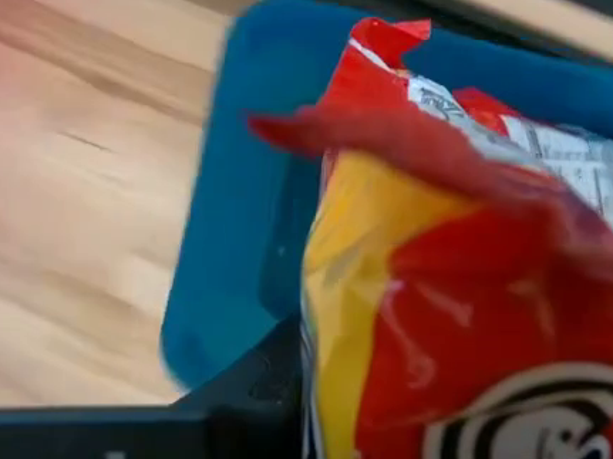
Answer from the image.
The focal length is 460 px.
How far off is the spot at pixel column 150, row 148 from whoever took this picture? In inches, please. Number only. 8.7
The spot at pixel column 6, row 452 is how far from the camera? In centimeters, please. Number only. 3.8
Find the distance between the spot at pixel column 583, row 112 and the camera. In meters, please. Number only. 0.143
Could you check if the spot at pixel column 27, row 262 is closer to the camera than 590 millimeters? yes
